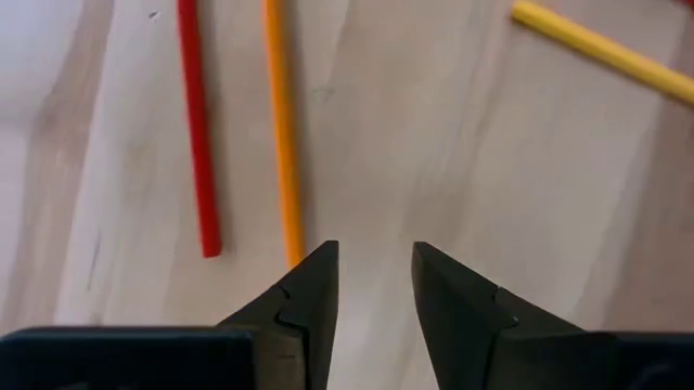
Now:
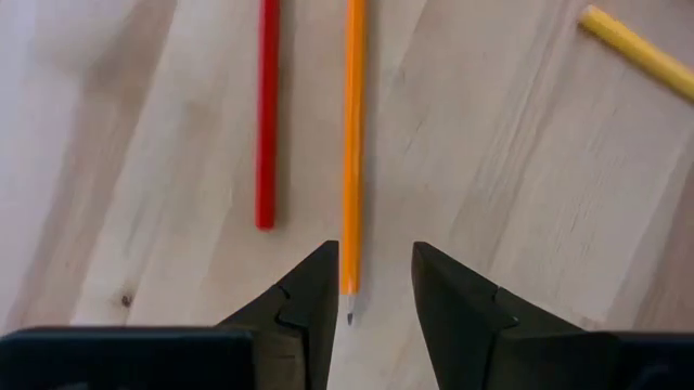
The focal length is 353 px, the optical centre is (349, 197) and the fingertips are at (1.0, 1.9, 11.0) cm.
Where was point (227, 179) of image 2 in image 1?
[171, 212]
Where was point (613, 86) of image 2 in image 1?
[556, 76]
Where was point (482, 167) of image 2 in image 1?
[423, 174]
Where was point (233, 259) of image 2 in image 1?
[187, 288]
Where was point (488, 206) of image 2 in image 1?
[434, 213]
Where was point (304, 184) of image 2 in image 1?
[244, 210]
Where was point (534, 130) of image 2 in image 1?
[474, 130]
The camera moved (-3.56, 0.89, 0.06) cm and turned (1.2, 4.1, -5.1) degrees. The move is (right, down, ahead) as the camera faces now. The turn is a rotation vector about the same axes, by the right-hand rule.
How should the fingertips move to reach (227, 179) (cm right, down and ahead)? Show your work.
Match in image 1: (171, 212)
Lens distortion: small
Corrected for the turn = (171, 212) rotated by (-1.2, -4.1, 5.1) degrees = (137, 202)
Shift in x = 137 - 227 = -90 px
Pixels from centre = 137 - 349 = -212 px
Depth = (focal length * move right - pixels from centre * move ahead) / shift = (353 * (-3.56) - (-212) * 0.06) / (-90) = (-1256.68 - (-12.72)) / (-90) = -1243.96 / (-90) = 13.8 cm
Right of the camera = (x - centre x) * depth / focal length = (227 - 349) * 13.8 / 353 = -4.8 cm
Down from the camera = (y - centre y) * depth / focal length = (179 - 197) * 13.8 / 353 = -0.7 cm
Offset = (right, down, depth) - fingertips = (-4.8, -0.7, 13.8) - (1.0, 1.9, 11.0) = (-5.8, -2.6, 2.8) cm
Between the fingers? no
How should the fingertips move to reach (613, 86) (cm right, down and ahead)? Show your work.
Match in image 1: (556, 76)
Lens distortion: small
Corrected for the turn = (556, 76) rotated by (-1.2, -4.1, 5.1) degrees = (531, 106)
Shift in x = 531 - 613 = -82 px
Pixels from centre = 531 - 349 = 182 px
Depth = (focal length * move right - pixels from centre * move ahead) / shift = (353 * (-3.56) - 182 * 0.06) / (-82) = (-1256.68 - 10.92) / (-82) = -1267.6 / (-82) = 15.5 cm
Right of the camera ~ 11.8 cm
Down from the camera ~ -5.0 cm
Offset = (right, down, depth) - fingertips = (11.8, -5.0, 15.5) - (1.0, 1.9, 11.0) = (10.8, -6.9, 4.5) cm
Between the fingers? no
